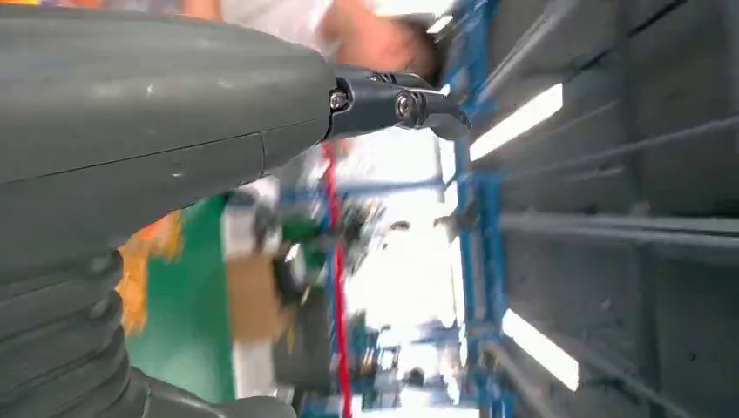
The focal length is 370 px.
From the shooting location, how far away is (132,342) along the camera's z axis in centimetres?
56.3

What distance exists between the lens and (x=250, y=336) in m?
0.922
